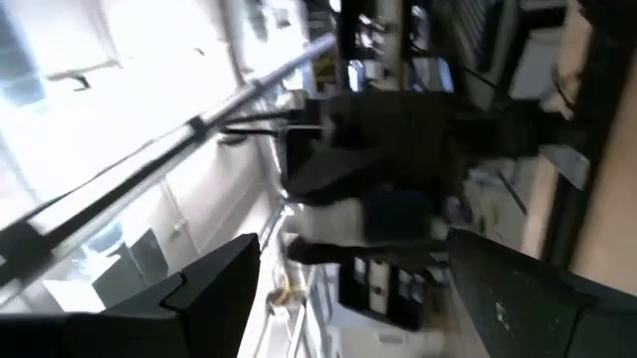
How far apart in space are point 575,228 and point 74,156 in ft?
8.326

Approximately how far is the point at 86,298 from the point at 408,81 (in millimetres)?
2140

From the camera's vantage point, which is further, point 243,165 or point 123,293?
point 243,165

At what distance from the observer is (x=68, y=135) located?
80.05 inches

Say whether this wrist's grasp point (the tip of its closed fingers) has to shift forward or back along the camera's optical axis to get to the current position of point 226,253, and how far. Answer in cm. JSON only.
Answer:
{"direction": "back", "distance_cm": 2.3}

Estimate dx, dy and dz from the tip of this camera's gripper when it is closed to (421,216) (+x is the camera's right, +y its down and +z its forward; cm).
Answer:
(2.5, -0.7, 0.3)

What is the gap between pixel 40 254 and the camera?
1177 millimetres

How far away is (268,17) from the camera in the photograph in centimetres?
432.2

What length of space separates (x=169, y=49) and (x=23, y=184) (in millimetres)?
1812

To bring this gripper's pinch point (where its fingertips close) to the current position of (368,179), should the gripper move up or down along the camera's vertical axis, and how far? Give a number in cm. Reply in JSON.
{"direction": "up", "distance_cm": 2.0}

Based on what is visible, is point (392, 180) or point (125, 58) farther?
point (125, 58)

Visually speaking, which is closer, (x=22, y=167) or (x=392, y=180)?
(x=392, y=180)

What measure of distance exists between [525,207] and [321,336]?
3.705 meters

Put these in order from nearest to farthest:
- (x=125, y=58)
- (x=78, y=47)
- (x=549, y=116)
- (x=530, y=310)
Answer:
(x=530, y=310) < (x=549, y=116) < (x=78, y=47) < (x=125, y=58)

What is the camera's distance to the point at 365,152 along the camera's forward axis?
0.130 m

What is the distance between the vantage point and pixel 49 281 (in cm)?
168.1

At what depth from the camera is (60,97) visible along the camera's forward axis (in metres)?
2.007

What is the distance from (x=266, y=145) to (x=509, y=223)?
3270mm

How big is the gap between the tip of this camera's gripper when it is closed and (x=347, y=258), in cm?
1.1

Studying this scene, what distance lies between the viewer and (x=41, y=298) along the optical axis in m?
1.769

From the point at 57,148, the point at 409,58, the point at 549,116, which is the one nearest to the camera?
the point at 409,58

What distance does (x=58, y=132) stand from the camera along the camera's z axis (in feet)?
6.476

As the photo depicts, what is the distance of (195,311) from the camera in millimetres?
64

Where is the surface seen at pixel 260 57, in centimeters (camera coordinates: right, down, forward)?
(-80.4, -166.0, 425.9)

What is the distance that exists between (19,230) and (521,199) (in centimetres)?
324.3

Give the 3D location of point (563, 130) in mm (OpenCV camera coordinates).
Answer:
(357, -76, 469)

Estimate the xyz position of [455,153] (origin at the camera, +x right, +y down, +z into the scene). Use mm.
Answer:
(65, -14, 156)
